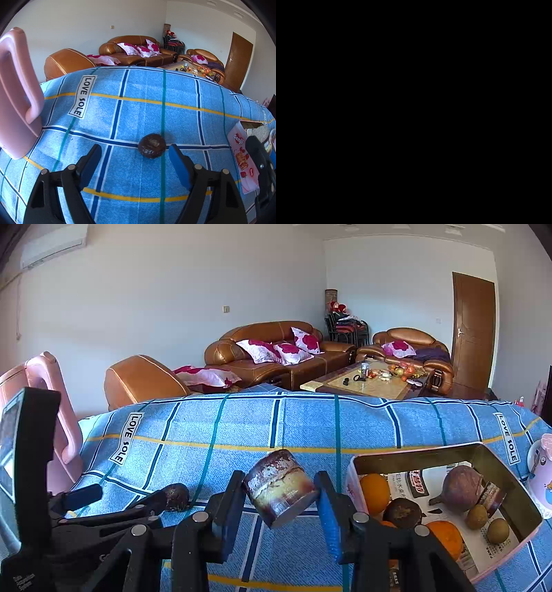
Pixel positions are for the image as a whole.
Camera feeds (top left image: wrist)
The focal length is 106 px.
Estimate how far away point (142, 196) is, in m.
0.100
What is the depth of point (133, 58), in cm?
159.9
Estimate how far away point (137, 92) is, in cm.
19.2
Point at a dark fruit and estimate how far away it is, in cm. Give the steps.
Position in the image: (152, 145)
Edges: (138, 150), (165, 142)
Size in the image = √((165 − 138)² + (150 − 142)²) = 28 px
Real size ≈ 3.7 cm
Depth = focal length × real size / size in the image = 106 × 3.7 / 28 = 14.0 cm
